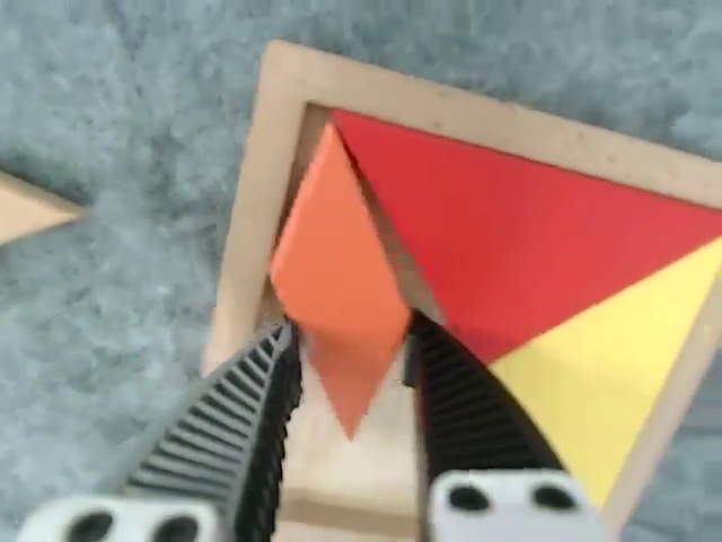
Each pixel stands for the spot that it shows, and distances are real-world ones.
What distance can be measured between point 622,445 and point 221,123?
131 mm

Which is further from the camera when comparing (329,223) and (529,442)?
(329,223)

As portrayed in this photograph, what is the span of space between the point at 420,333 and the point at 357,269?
21mm

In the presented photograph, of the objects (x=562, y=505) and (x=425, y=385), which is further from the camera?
(x=425, y=385)

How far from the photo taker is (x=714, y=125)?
0.12 metres

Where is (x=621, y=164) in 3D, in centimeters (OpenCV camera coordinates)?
(5.7, -2.3, 11.2)

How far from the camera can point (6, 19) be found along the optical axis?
10.3 cm

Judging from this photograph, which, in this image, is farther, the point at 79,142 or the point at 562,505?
the point at 79,142

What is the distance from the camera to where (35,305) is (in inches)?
4.70

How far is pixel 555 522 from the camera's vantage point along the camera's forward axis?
0.07 meters

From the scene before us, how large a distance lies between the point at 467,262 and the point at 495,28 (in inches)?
2.02

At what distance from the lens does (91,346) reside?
0.12 meters

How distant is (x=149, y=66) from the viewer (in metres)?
0.11

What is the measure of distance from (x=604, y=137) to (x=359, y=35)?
0.186 ft

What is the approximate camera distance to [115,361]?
0.12 metres

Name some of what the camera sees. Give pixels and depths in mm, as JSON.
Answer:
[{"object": "square wooden tray", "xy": [269, 158], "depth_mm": 109}]

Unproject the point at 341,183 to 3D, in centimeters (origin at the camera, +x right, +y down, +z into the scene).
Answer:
(-0.4, -1.8, 10.7)

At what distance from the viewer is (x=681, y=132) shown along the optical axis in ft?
0.39
